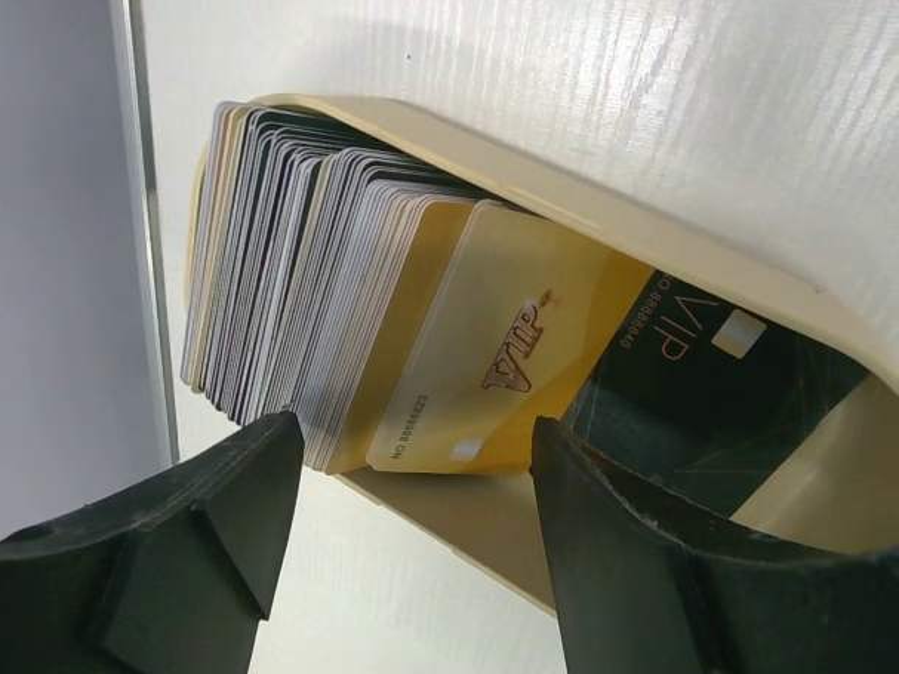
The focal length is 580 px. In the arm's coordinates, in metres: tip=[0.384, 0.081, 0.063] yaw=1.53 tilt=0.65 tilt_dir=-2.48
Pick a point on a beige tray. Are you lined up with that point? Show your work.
Beige tray: at (831, 498)
Spot straight below the gripper: (413, 422)
Offset right in the picture ~ 0.096 m
Offset up in the picture ~ -0.007 m
Picture right, in the arm's axes = (cos(yaw), sin(yaw)) = (cos(1.53), sin(1.53)) = (0.041, 0.999)
Picture up, in the arm's axes = (-sin(yaw), cos(yaw)) = (-0.999, 0.041)
Move = offset right * picture right + offset up * picture up = 0.096 * (0.041, 0.999) + (-0.007) * (-0.999, 0.041) = (0.011, 0.096) m
New position = tip + move = (0.384, 0.081) + (0.011, 0.096) = (0.395, 0.177) m
Distance to move = sqrt(0.011**2 + 0.096**2) = 0.097 m
Lined up (within 0.02 m)? 0.097 >= 0.02, so no
